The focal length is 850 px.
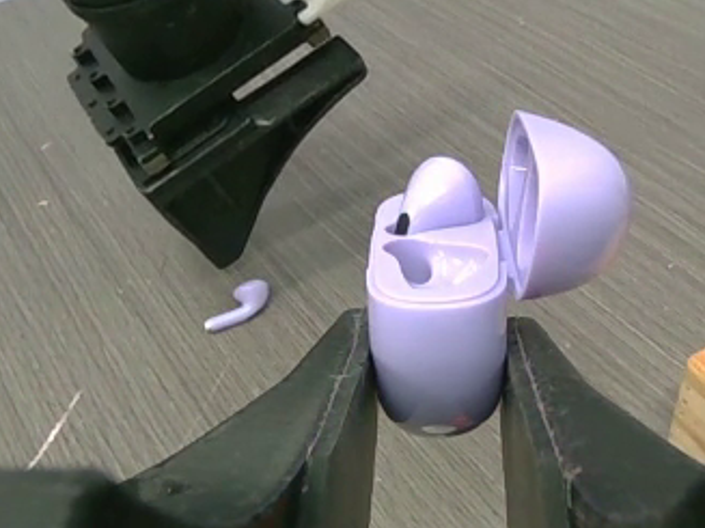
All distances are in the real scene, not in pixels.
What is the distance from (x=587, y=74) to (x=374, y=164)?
0.15 m

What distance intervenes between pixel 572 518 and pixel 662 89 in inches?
18.56

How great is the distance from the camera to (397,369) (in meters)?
0.12

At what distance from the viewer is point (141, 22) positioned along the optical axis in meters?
0.30

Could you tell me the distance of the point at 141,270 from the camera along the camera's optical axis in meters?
0.42

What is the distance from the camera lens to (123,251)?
1.408 feet

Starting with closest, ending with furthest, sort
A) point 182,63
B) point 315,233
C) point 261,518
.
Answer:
point 261,518, point 182,63, point 315,233

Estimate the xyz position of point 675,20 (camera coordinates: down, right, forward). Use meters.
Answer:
(-0.164, 0.218, 0.543)

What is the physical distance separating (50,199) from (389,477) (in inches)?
10.05

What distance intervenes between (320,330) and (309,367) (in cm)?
25.7

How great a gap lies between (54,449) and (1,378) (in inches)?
2.00

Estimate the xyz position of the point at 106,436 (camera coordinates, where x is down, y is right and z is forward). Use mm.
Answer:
(67, -95, 347)

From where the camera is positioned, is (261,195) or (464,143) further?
(464,143)

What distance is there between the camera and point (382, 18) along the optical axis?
1.913 ft

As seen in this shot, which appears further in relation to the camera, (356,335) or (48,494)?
(356,335)

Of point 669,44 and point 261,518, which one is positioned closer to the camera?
point 261,518

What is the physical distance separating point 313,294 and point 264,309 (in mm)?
23

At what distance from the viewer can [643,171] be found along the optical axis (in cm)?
43.0

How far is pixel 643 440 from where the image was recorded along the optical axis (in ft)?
0.28

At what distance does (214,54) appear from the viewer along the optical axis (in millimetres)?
316

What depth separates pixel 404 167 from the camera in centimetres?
45.5

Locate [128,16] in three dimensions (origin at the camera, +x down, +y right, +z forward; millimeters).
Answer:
(-84, -75, 294)

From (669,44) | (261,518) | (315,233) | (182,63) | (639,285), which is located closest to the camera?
(261,518)
